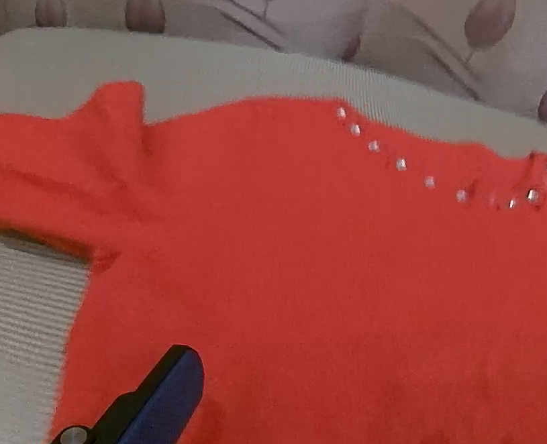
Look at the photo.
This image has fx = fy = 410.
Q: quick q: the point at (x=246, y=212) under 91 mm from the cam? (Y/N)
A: N
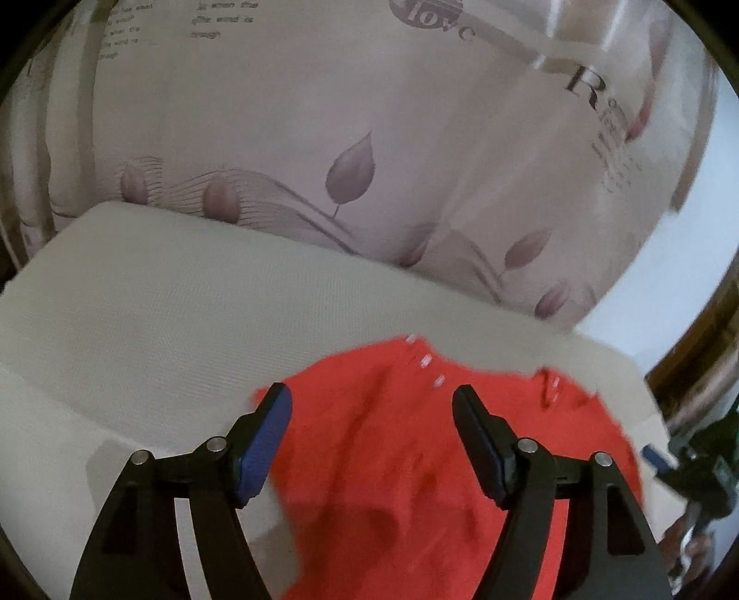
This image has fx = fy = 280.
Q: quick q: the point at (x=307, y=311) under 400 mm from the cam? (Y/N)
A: Y
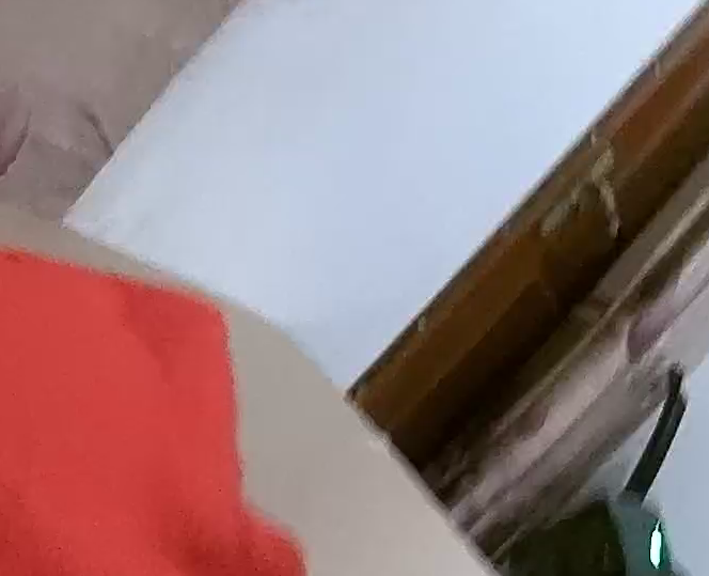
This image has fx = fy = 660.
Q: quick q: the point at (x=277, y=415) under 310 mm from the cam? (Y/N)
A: N
